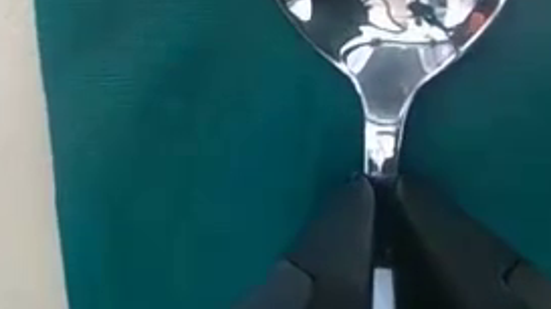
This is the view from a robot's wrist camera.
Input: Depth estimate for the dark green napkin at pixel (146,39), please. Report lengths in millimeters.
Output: Its depth is about 105 mm.
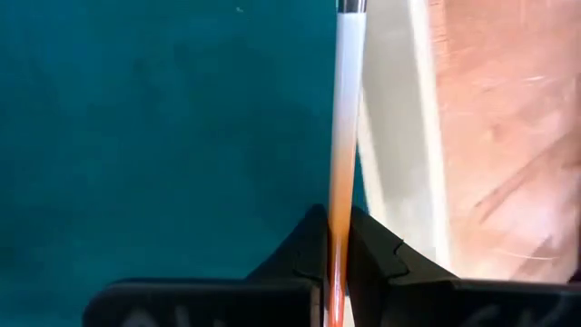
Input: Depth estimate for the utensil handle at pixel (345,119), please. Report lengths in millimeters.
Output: Its depth is about 77 mm.
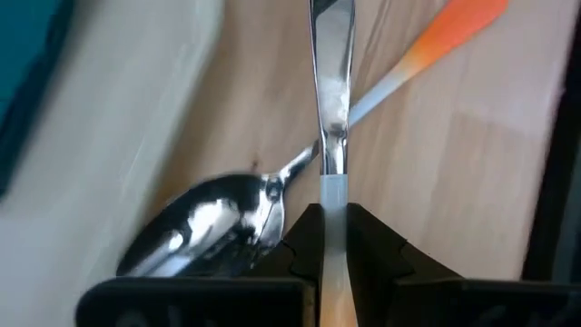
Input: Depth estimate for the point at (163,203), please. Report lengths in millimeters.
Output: Its depth is about 112 mm.
